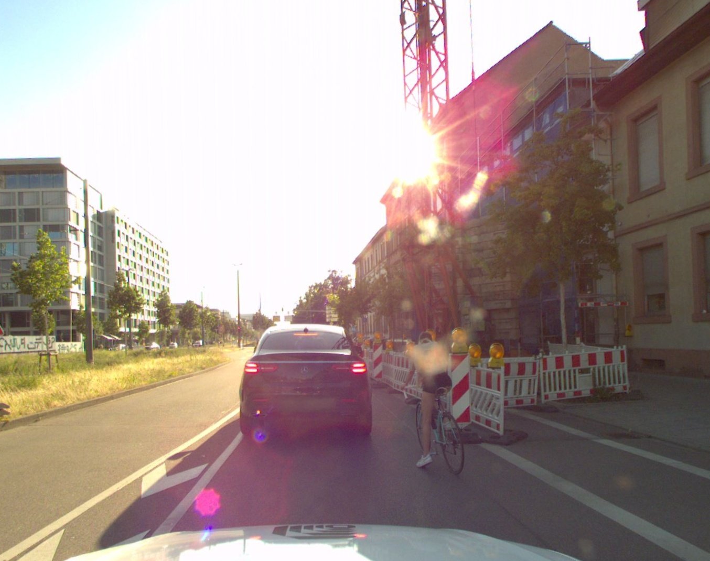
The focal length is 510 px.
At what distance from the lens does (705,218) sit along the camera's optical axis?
13.5 metres

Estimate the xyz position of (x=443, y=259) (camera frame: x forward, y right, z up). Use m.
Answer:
(15.13, 2.44, 0.54)

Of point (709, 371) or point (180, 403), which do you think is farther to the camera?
point (709, 371)

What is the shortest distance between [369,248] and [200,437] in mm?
55635

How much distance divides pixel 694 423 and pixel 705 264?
22.1 feet

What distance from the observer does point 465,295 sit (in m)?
17.7

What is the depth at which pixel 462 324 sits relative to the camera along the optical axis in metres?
15.5

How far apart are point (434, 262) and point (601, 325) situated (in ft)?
19.6

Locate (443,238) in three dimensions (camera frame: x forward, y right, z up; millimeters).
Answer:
(15165, 2421, 1115)

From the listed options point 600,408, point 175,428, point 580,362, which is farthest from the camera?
point 580,362

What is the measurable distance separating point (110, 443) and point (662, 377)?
13557 mm

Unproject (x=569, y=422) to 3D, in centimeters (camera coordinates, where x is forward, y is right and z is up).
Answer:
(899, 363, -246)

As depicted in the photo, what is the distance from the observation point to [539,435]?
7.80 meters

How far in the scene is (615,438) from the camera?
764 cm

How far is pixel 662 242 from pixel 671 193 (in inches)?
50.7

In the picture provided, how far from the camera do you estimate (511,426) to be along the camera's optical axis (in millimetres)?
8614

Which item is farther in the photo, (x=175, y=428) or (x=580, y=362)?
(x=580, y=362)

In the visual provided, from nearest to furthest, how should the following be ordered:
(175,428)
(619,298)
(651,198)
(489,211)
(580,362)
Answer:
(175,428) → (580,362) → (489,211) → (651,198) → (619,298)

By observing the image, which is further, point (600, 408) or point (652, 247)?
point (652, 247)

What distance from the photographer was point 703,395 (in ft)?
35.4

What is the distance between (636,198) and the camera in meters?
16.0

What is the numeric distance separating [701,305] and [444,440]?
1081cm

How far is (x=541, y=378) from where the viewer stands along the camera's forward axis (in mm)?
11593
